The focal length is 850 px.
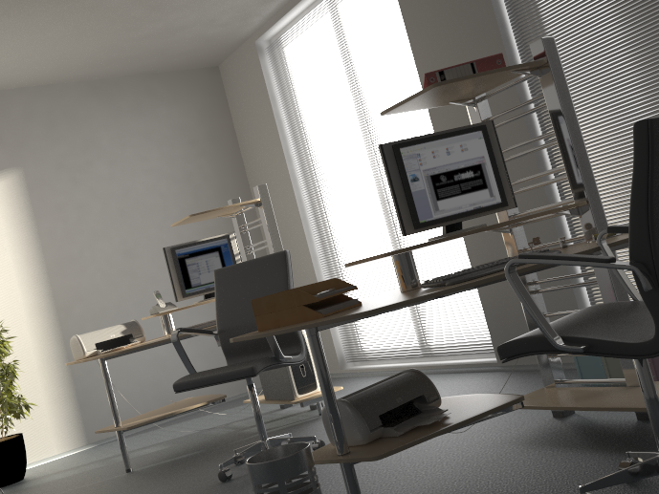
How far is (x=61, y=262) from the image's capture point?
6.92m

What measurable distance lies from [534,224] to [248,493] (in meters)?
2.19

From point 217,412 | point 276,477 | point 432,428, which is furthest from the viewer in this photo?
point 217,412

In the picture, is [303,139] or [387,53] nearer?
[387,53]

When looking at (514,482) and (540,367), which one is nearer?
(514,482)

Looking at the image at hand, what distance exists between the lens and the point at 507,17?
15.7ft

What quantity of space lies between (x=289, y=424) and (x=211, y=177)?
2964mm

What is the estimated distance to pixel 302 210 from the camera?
715 cm

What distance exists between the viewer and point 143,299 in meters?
7.20

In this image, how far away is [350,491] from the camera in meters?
2.82

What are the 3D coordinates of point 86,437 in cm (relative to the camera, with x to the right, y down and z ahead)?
(-193, 151, 682)

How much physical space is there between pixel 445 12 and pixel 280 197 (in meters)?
2.73

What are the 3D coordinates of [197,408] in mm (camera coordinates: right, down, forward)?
(-830, 1013, 5378)

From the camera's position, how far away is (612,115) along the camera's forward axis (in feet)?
14.1

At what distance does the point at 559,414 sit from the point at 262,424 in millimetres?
1503

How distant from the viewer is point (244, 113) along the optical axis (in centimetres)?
762

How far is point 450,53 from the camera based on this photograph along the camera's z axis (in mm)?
5116

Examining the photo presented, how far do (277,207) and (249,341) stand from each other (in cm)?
297

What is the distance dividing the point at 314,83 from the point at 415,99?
3555mm

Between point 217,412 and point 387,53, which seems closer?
point 387,53

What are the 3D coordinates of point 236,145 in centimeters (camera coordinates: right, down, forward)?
(-86, -94, 784)

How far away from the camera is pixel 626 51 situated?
4138mm

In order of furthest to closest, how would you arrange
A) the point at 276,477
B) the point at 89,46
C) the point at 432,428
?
the point at 89,46 → the point at 432,428 → the point at 276,477
